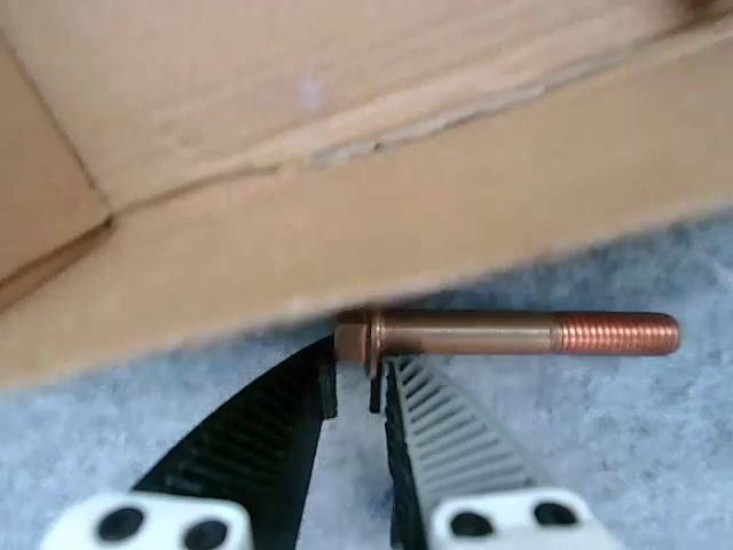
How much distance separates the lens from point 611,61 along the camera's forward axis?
0.303 ft

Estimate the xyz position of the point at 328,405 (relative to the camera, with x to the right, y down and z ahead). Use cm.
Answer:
(-0.7, 3.0, 11.5)

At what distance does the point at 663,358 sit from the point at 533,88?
0.218 feet

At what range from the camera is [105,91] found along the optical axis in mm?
96

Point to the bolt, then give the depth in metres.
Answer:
(504,335), 0.106 metres

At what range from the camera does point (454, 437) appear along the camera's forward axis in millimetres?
91

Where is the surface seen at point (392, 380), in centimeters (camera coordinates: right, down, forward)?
(0.7, 2.3, 10.8)

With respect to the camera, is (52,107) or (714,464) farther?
(714,464)

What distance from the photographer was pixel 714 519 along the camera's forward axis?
139 mm

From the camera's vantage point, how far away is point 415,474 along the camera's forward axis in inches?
3.29

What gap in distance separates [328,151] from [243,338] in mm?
44

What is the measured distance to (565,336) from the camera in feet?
0.34

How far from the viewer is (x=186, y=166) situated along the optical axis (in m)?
0.10

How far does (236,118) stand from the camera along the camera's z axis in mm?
98

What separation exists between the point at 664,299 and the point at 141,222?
107mm

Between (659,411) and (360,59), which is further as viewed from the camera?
(659,411)

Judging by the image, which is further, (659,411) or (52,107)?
(659,411)
